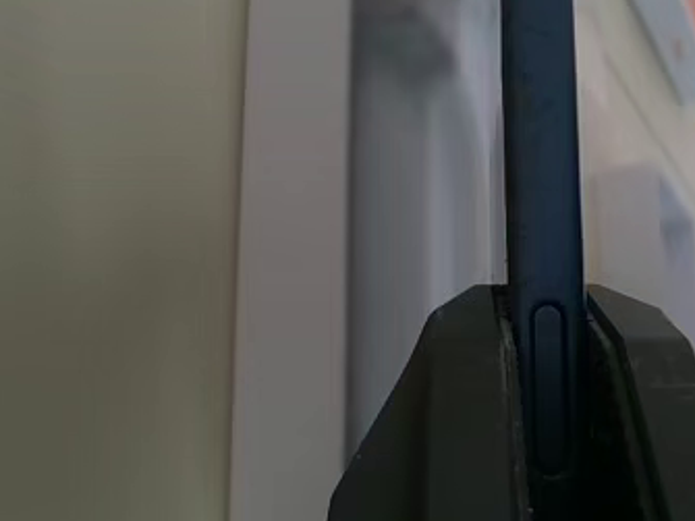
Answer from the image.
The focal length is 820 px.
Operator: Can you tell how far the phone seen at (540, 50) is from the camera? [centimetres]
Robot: about 8.7 cm
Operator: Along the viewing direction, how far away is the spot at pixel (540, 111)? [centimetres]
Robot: about 8.6 cm
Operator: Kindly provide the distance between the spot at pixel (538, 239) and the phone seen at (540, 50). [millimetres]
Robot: about 21 mm
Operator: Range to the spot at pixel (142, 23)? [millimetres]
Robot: about 125 mm
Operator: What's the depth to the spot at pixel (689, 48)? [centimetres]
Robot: about 50.5 cm
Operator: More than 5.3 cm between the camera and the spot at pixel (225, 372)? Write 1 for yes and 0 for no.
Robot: 1
